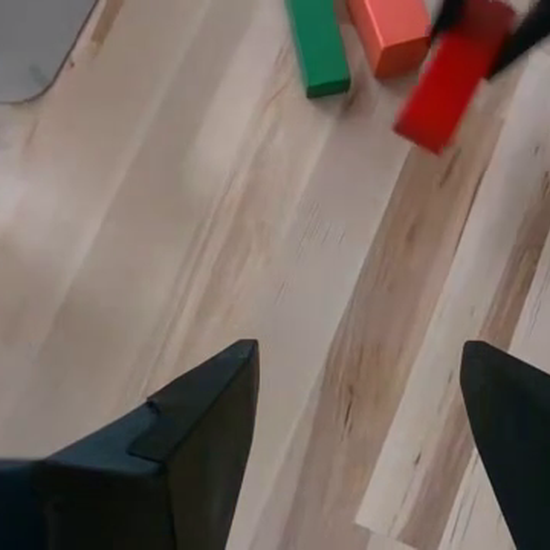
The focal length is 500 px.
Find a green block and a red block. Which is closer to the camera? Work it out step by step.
Green block: at (315, 31), depth ≈ 26.2 cm
Red block: at (462, 63), depth ≈ 19.4 cm
Compare the depths: 19.4 < 26.2
Closer: red block
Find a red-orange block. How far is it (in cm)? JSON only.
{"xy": [404, 45], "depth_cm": 24.9}
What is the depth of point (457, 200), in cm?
26.4
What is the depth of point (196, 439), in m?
0.065
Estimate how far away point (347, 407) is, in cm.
24.5
